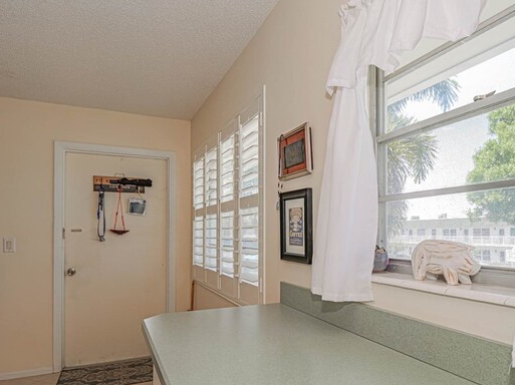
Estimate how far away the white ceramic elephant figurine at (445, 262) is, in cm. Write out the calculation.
Endpoints: (411, 256), (480, 267)
Physical size ~ 19.2 cm
Size in the image = sqrt((480 - 411)**2 + (267 - 256)**2) = 70 px
Focal length ~ 380 px
Distance from the camera = focal length * physical size / size in the image = 380 * 19.2 / 70 = 104.2 cm
